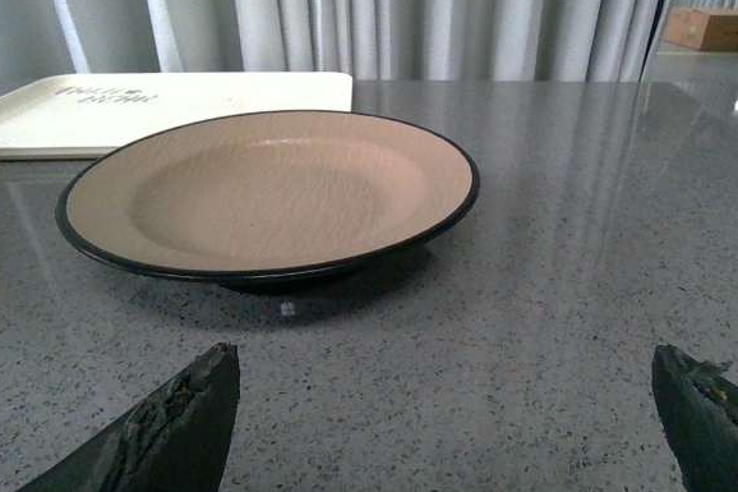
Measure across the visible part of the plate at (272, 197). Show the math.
Real size ≈ 20.8 cm
Opposite edges: (56, 213), (478, 185)
Size in pixels = √((478 - 56)² + (213 - 185)²) = 423 px
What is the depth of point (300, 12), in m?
0.65
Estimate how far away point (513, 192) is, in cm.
38.3
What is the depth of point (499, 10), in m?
0.68
